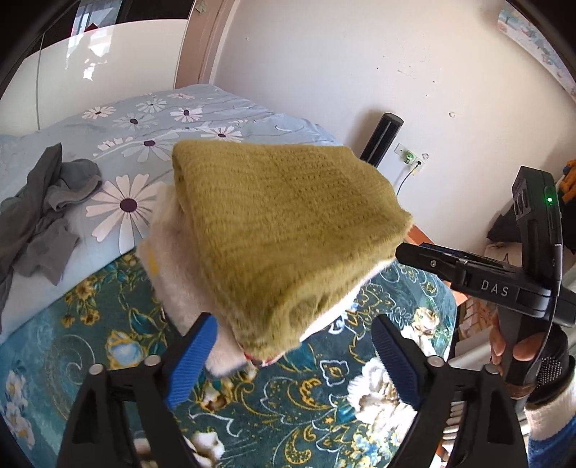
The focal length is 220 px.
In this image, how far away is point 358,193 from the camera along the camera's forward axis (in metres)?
0.253

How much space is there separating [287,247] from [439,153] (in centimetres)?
164.9

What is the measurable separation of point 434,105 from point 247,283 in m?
1.727

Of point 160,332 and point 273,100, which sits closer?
point 160,332

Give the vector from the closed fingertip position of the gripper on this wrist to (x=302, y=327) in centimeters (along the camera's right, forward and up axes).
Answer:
(0.7, 1.0, -1.4)

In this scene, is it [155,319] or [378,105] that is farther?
[378,105]

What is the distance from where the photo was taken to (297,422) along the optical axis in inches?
10.11

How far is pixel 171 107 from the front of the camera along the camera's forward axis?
71.4cm

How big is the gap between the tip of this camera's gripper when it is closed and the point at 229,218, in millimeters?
77

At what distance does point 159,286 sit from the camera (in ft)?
0.637

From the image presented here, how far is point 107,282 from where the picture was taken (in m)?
0.286

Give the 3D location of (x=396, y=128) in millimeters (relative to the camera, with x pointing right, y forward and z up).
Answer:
(686, 1185, 825)

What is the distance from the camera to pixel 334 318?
1.246 feet

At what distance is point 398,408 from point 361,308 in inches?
8.71

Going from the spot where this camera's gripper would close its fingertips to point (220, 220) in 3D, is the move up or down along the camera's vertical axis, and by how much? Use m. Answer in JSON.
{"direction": "up", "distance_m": 0.058}

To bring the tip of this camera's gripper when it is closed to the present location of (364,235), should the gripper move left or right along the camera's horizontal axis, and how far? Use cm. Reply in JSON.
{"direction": "right", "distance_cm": 7.0}

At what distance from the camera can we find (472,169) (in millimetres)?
1119

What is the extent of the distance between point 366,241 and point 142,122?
0.874 m

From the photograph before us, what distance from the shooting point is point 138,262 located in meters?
0.332

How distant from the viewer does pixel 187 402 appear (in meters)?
0.231

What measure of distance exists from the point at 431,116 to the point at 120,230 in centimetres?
176.9

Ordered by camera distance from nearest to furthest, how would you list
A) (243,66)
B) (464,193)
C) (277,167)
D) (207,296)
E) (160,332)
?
(207,296) → (277,167) → (160,332) → (464,193) → (243,66)

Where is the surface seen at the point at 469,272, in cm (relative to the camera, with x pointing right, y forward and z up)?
(11.2, 10.7, -1.2)

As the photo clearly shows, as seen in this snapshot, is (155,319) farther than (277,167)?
Yes

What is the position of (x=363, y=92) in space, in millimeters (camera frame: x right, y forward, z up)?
(544, 1303, 1224)

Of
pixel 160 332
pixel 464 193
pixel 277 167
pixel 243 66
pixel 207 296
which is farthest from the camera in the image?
pixel 243 66

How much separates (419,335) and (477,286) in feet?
1.321
